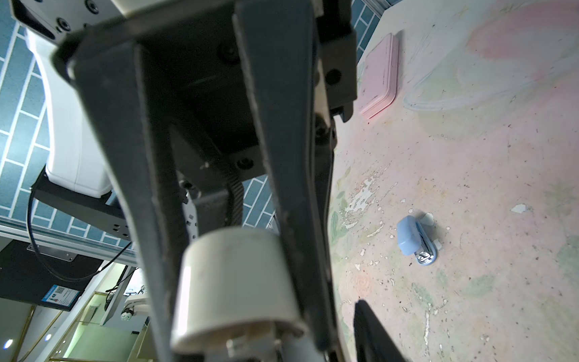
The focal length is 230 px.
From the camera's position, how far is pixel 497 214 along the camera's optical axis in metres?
0.236

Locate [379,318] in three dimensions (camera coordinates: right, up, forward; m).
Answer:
(0.131, -0.184, 0.317)

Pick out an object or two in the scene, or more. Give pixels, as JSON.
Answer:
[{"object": "white cylinder", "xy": [233, 286]}]

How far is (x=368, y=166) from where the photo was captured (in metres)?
0.468

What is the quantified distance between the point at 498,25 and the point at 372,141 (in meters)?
0.256

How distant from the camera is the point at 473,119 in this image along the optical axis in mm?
302

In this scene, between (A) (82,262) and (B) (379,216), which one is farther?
(A) (82,262)

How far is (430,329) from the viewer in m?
0.254

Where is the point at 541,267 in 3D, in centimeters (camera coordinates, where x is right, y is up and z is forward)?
(23.2, -7.4, 19.1)

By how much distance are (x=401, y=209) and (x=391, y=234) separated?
0.040 metres

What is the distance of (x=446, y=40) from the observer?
0.405 meters

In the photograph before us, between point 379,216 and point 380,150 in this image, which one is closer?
point 379,216

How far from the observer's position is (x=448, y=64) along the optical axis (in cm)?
37.7

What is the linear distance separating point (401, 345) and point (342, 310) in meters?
0.121

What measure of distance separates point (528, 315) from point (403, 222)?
14.3 centimetres

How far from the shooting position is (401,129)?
0.422m

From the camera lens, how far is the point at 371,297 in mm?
343

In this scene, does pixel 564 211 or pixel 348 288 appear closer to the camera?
pixel 564 211
